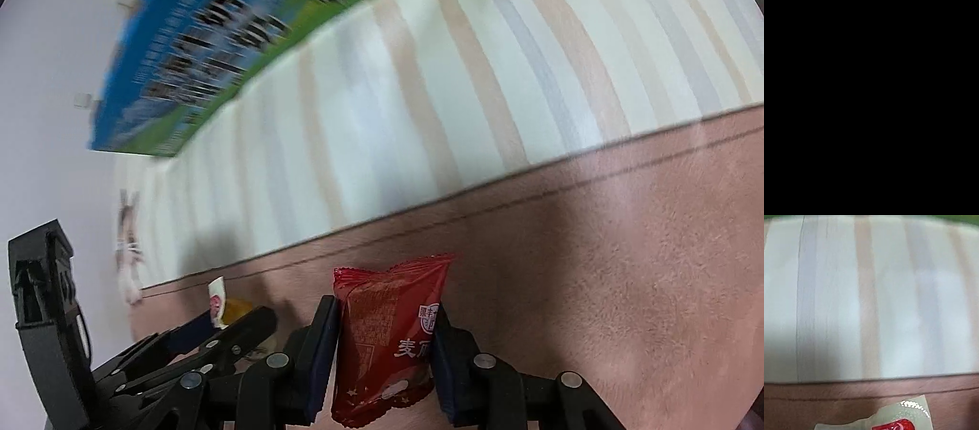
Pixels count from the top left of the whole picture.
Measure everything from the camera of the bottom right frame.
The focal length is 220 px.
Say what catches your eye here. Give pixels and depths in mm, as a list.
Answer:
- striped cloth (830,305): 163 mm

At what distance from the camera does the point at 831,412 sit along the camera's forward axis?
145 millimetres

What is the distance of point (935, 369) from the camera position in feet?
0.523

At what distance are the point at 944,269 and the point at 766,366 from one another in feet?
0.529

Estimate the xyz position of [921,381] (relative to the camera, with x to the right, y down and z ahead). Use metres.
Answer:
(0.036, 0.041, 0.156)

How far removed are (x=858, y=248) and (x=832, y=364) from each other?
0.095 m

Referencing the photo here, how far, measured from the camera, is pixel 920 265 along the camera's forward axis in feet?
0.597

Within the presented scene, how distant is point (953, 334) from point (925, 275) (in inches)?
2.07

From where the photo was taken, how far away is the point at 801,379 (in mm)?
147

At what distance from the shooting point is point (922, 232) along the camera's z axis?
19.4cm

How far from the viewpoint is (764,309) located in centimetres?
15.6

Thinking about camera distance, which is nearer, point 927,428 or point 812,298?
point 927,428

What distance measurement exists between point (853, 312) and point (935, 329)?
0.205 feet

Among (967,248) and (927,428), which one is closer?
(927,428)

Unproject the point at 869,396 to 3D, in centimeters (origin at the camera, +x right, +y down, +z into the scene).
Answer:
(-0.2, 5.1, 15.0)

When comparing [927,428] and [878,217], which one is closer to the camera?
[927,428]

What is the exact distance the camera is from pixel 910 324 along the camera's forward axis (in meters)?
0.167

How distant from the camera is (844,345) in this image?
6.15 inches
